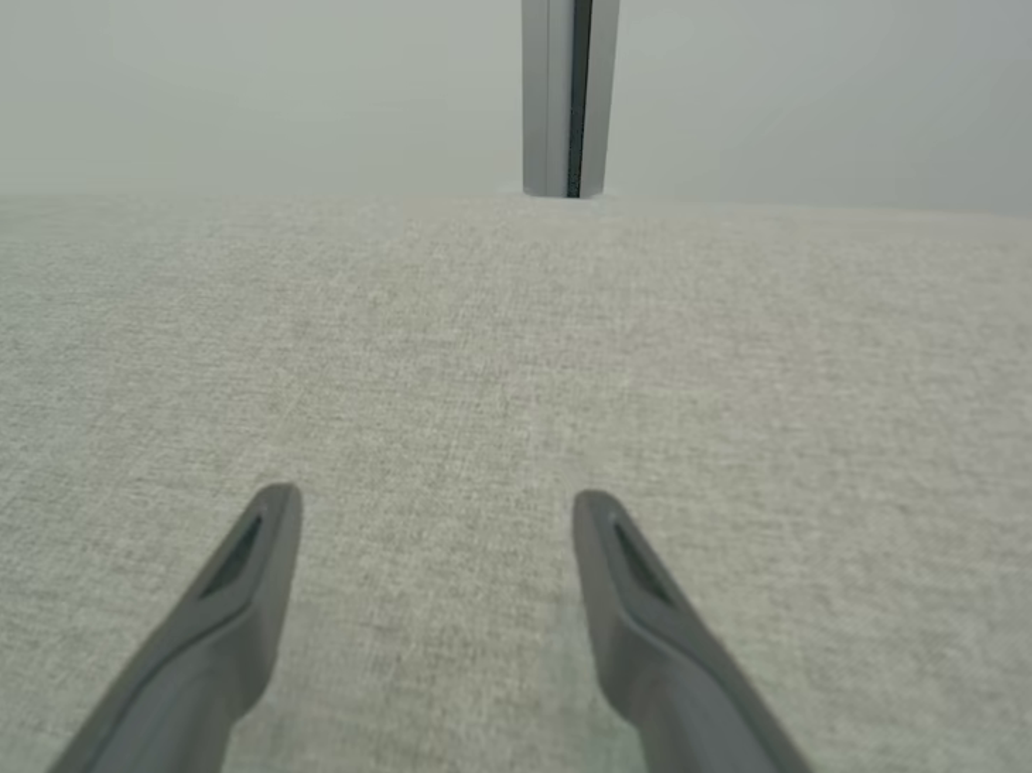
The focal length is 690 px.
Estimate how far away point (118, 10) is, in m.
0.530
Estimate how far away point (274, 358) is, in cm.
18.0
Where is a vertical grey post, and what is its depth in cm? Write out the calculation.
Position in the image: (577, 84)
Edges: (523, 83), (611, 83)
Size in the image = 611 − 523 = 88 px
True size ≈ 6.3 cm
Distance = focal length × true size / size in the image = 690 × 6.3 / 88 = 49.4 cm
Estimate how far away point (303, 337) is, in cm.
18.8
